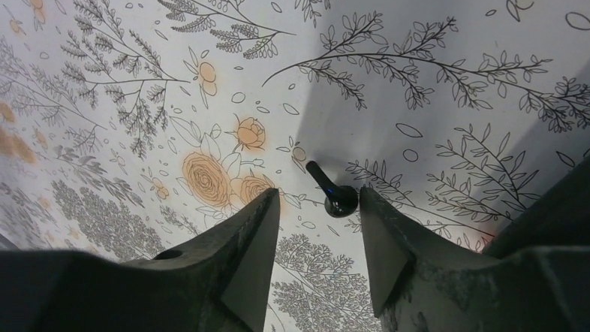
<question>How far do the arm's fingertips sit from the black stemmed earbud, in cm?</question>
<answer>approx. 1.3 cm</answer>
